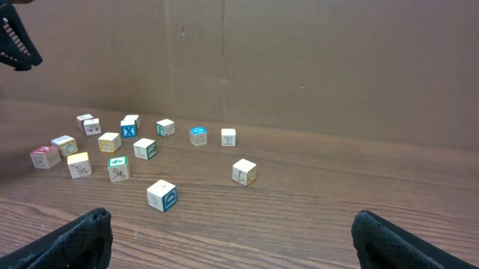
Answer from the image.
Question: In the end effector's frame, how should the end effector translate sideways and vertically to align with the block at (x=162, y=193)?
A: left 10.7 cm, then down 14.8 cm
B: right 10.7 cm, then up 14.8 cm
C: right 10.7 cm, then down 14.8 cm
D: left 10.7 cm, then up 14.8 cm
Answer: A

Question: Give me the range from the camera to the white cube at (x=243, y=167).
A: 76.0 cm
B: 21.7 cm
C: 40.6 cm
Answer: C

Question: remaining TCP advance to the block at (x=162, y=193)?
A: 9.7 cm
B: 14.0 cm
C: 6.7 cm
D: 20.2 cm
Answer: D

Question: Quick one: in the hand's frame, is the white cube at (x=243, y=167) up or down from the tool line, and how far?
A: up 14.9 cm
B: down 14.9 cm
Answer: B

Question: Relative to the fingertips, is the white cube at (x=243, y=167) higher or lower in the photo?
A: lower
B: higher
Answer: B

